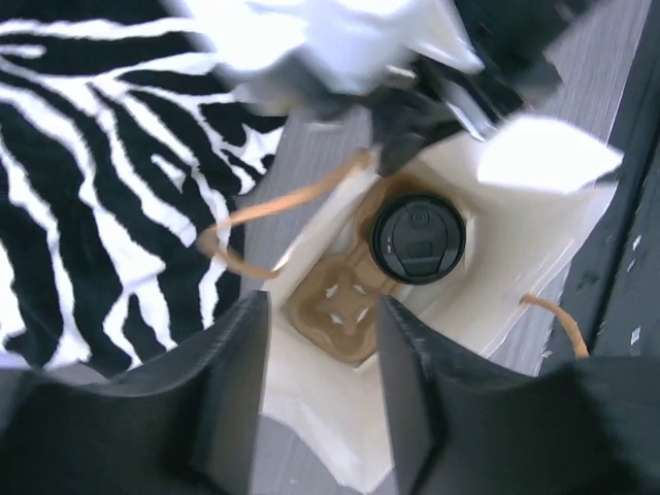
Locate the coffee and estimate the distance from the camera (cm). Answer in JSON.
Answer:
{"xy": [418, 237], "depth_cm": 36.7}

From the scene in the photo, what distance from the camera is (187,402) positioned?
0.063m

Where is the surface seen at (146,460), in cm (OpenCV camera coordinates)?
(-2.6, 3.0, 5.6)

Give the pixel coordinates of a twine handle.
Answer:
(257, 213)

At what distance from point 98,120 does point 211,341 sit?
0.414 metres

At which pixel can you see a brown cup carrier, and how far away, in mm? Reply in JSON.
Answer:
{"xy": [335, 303], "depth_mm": 447}

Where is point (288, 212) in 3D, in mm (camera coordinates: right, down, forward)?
(-56, -48, 531)

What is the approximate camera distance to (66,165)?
41.5 centimetres

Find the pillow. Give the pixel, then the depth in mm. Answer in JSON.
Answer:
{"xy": [84, 155], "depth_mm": 418}

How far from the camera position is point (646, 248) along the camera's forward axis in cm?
40.2

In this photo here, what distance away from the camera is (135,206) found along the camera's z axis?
1.416 ft

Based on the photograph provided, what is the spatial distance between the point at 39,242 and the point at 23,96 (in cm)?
14.8

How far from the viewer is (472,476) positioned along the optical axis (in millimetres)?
62

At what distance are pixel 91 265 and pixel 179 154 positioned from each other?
153 mm

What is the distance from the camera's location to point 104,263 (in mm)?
436

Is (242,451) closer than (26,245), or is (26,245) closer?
(242,451)

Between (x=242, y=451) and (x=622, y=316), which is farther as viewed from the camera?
(x=622, y=316)

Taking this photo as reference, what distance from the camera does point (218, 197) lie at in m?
0.516

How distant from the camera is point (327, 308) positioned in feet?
1.469

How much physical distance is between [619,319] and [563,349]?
0.198ft
